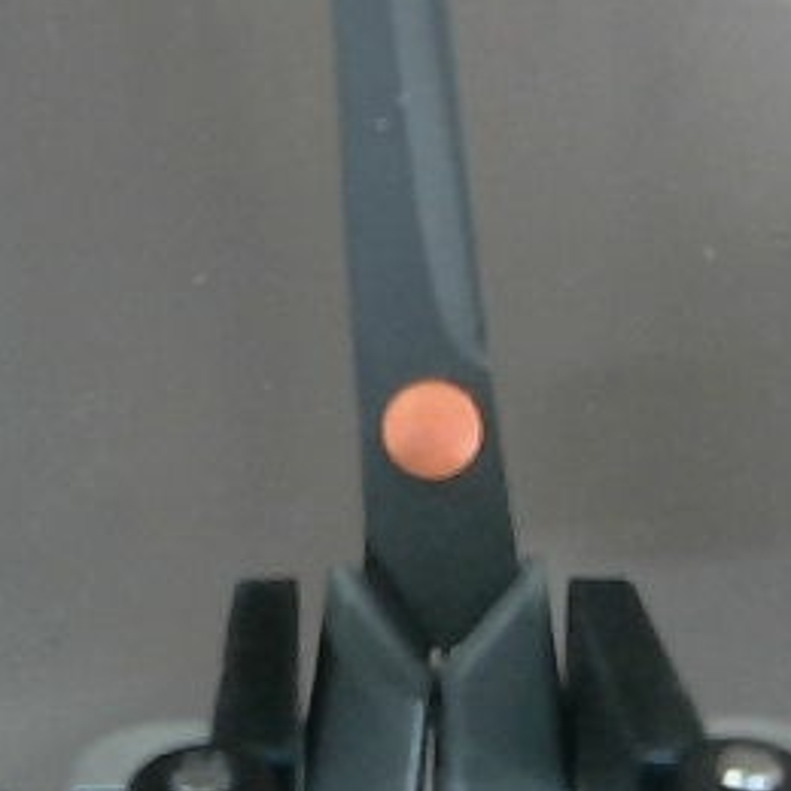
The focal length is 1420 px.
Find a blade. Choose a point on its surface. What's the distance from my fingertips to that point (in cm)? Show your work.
Where the fingertips would meet: pixel (440, 658), depth ≈ 15.9 cm
Blade: pixel (439, 530), depth ≈ 14.1 cm
Ahead = object depth − fingertip depth = 14.1 − 15.9 = -1.8 cm
Right of the fingertips ≈ -0.1 cm
Down from the fingertips ≈ -1.7 cm
Distance = √(ahead² + right² + down²) = √((-1.8)² + (-0.1)² + (-1.7)²) = 2.5 cm
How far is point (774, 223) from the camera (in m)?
0.185
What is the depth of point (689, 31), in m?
0.181
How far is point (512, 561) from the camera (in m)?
0.140
